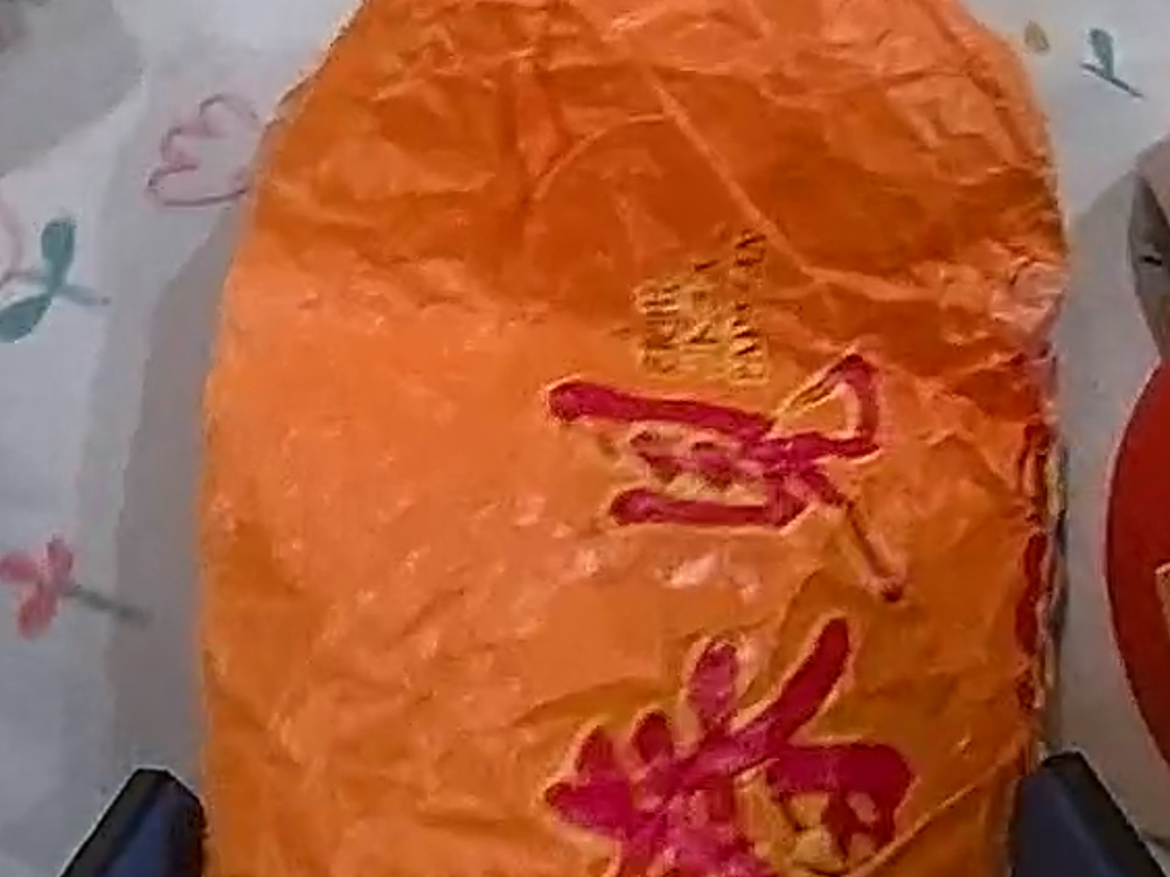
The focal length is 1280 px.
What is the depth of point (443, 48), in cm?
12.0
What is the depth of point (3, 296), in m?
0.131
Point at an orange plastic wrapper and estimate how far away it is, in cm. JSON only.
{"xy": [636, 443], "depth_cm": 12.1}
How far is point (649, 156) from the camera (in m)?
0.124
